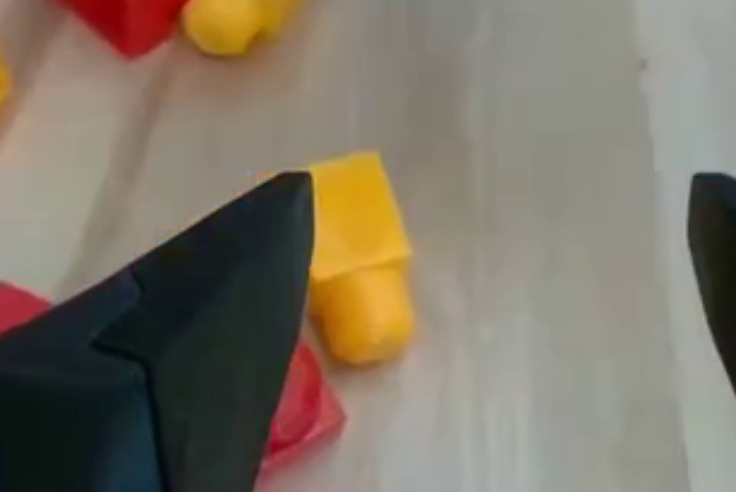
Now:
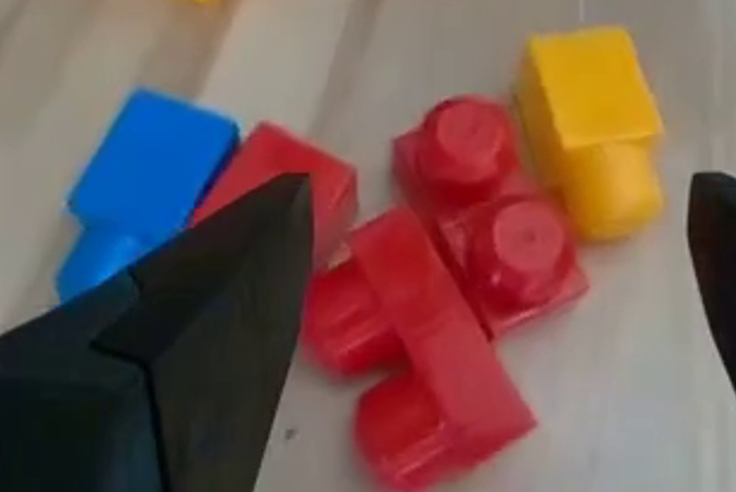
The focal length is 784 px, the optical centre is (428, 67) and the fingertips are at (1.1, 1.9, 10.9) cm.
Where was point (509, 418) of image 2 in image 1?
out of view
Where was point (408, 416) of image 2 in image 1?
out of view
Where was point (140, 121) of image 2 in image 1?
out of view
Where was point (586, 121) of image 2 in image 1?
[343, 247]
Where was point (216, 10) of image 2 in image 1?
out of view
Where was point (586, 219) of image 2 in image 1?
[343, 346]
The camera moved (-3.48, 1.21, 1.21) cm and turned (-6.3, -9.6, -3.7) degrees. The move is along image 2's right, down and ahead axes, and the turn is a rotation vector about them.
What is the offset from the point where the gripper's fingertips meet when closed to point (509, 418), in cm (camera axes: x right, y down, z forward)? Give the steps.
Same point in image 1: out of view, so can't triangulate
Depth ~ 17.8 cm
Right of the camera = (x - centre x) * depth / focal length = (509 - 428) * 17.8 / 784 = 1.8 cm
Down from the camera = (y - centre y) * depth / focal length = (418 - 67) * 17.8 / 784 = 8.0 cm
From the fingertips = (right, down, depth) - fingertips = (1.8, 8.0, 17.8) - (1.1, 1.9, 10.9) = (0.7, 6.1, 6.9) cm
Between the fingers? no
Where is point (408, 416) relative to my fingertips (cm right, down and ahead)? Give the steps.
Same point in image 1: out of view, so can't triangulate
Depth ~ 18.2 cm
Right of the camera = (x - centre x) * depth / focal length = (408 - 428) * 18.2 / 784 = -0.5 cm
Down from the camera = (y - centre y) * depth / focal length = (416 - 67) * 18.2 / 784 = 8.1 cm
From the fingertips = (right, down, depth) - fingertips = (-0.5, 8.1, 18.2) - (1.1, 1.9, 10.9) = (-1.6, 6.2, 7.3) cm
Between the fingers? no
